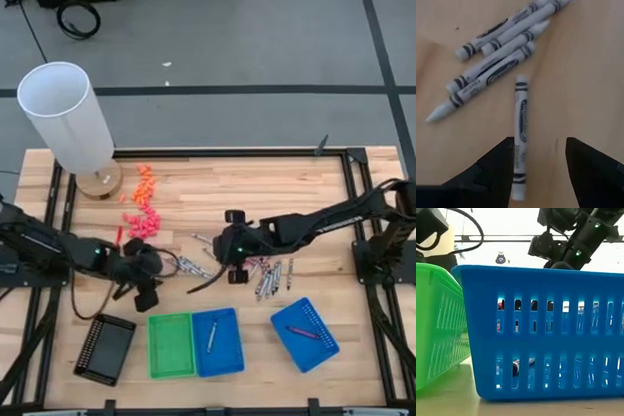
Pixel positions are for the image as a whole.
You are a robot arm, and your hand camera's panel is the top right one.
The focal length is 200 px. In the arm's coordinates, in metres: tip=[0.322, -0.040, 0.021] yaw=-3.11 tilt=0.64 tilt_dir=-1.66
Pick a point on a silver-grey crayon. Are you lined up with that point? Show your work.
Silver-grey crayon: at (520, 135)
Going straight down, the gripper lands at: (535, 151)
Gap right in the picture ≈ -0.010 m
Gap up in the picture ≈ 0.010 m
Picture right, in the arm's axes = (cos(yaw), sin(yaw)) = (cos(-3.11), sin(-3.11)) = (-1.000, -0.032)
Picture up, in the arm's axes = (-sin(yaw), cos(yaw)) = (0.032, -1.000)
Move = gap right × picture right + gap up × picture up = -0.010 × (-1.000, -0.032) + 0.010 × (0.032, -1.000) = (0.010, -0.010) m
Goal = tip + move = (0.322, -0.040) + (0.010, -0.010) = (0.332, -0.050) m
Length of the move = √(0.010² + (-0.010)²) = 0.014 m
Lined up (within 0.02 m)? 0.014 < 0.02, so yes
